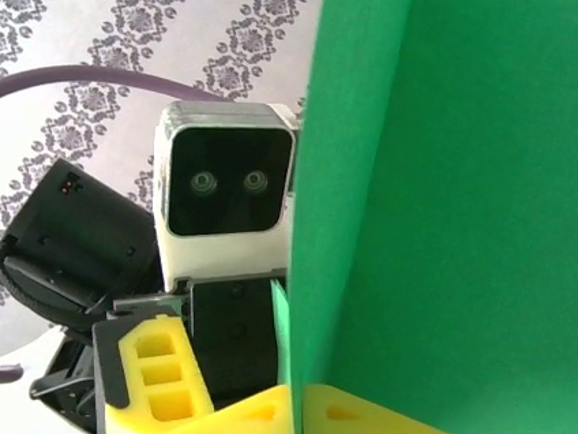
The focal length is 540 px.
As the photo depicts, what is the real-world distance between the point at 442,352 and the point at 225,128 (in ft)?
0.309

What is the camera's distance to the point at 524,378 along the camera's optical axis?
6.12 inches

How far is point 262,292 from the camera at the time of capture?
188 millimetres

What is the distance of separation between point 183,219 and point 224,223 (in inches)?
0.53

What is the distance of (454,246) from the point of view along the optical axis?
0.524 feet

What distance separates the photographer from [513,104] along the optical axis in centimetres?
15.6

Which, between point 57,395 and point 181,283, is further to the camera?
point 57,395

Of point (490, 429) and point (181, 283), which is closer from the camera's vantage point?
point (490, 429)

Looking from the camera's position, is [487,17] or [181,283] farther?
[181,283]

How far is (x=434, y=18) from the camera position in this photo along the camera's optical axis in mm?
159

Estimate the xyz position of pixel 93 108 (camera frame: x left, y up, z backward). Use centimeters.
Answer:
(25.3, 14.0, -69.5)

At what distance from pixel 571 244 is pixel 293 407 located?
11.6 cm

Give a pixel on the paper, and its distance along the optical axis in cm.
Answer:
(547, 217), 15.4 cm

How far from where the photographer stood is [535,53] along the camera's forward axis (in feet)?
0.508

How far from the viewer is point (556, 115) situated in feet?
0.506

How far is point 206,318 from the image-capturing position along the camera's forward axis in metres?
0.180

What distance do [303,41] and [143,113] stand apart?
9.24 inches

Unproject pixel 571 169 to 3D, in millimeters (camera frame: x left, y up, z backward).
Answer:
(-83, 14, -153)
